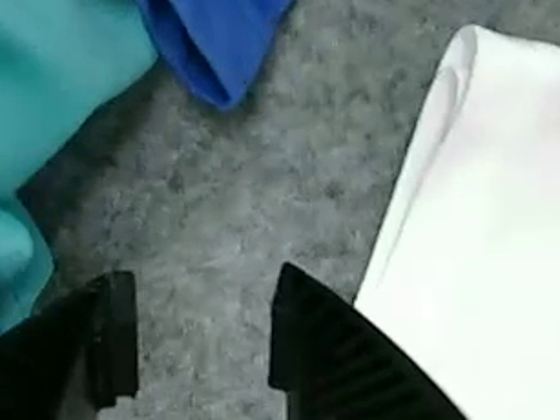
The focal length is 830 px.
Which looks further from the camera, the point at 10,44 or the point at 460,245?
the point at 460,245

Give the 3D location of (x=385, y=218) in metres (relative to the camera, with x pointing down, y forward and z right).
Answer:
(0.002, 0.187, 0.023)

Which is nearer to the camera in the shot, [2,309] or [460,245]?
[2,309]

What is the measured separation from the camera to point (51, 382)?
101 mm

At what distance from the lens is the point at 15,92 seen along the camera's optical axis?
0.126 m

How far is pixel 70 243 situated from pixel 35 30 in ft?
0.212

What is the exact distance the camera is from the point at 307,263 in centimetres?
18.9

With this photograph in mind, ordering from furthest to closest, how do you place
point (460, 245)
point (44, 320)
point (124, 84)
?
point (460, 245) > point (124, 84) > point (44, 320)

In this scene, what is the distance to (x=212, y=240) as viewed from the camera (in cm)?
18.4

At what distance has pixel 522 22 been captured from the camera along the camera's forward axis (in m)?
0.176

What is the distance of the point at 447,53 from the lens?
0.575 ft

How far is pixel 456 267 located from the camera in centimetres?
19.4

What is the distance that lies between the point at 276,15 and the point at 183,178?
4.1 centimetres

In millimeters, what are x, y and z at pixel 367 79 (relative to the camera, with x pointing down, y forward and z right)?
(-27, 175, 18)

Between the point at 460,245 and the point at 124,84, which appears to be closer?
the point at 124,84

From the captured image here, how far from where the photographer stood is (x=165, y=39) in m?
0.136

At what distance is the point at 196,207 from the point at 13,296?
0.043 metres

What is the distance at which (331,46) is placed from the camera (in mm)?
172

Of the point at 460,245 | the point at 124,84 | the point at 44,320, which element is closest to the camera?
the point at 44,320

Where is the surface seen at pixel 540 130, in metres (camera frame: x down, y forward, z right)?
(-0.017, 0.184, 0.054)

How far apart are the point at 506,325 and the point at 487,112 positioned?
0.052 m

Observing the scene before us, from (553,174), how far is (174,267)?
8.4cm

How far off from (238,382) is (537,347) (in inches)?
2.72
